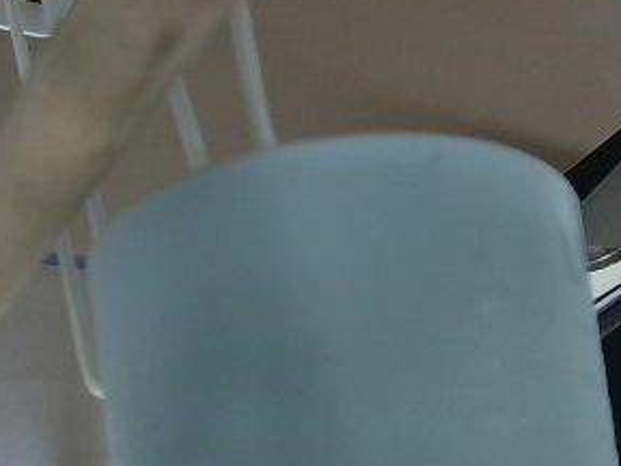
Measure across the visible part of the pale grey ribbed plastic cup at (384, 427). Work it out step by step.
Real size ≈ 6.5 cm
Edge pixels: (112, 459), (607, 402)
Size in pixels = √((607 − 112)² + (459 − 402)²) = 498 px
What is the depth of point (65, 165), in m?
0.11
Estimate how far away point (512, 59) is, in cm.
39.9
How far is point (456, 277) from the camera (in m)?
0.12
